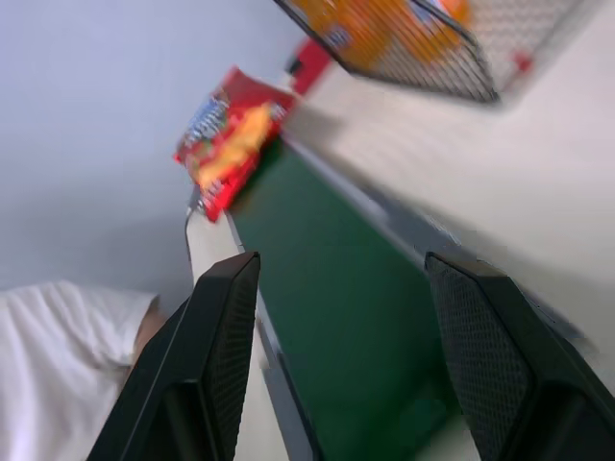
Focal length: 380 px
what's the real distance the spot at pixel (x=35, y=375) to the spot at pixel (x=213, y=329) 797 mm
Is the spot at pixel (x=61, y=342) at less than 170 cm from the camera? yes
